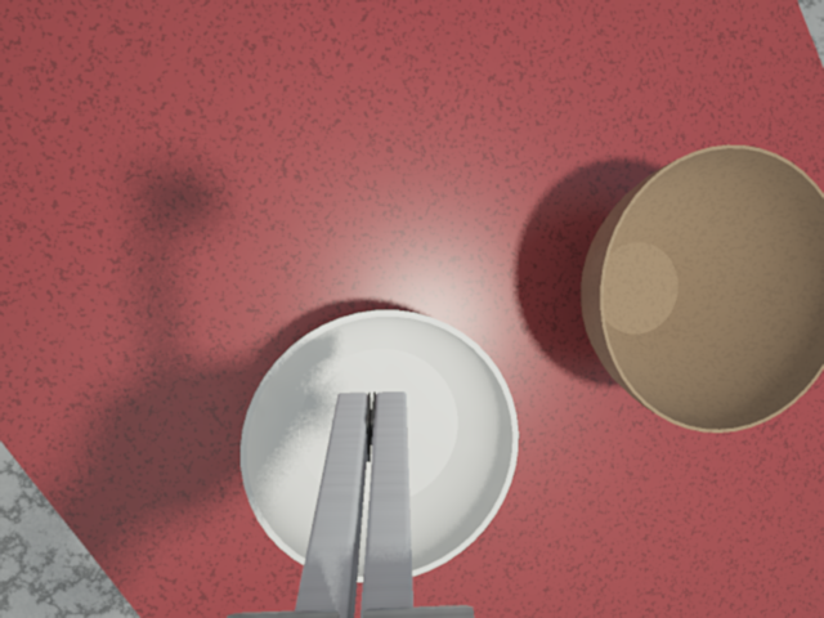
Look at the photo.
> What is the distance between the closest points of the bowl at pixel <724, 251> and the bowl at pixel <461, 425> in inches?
2
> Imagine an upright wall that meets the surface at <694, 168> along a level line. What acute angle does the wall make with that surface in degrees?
20
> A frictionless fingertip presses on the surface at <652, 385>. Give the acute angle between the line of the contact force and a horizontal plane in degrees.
32
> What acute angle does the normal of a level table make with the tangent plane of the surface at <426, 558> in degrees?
9
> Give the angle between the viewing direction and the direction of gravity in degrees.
11
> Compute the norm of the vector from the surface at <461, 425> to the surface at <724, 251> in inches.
7
